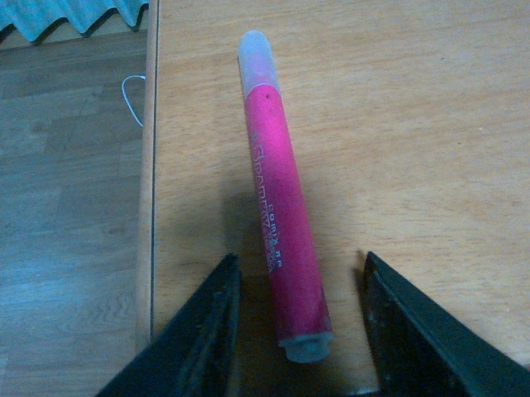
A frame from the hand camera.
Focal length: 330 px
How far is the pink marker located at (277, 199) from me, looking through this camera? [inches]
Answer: In camera coordinates, the pink marker located at (277, 199) has a depth of 4.2 in.
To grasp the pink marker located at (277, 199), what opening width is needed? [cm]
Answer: The breadth of the pink marker located at (277, 199) is about 1.5 cm.
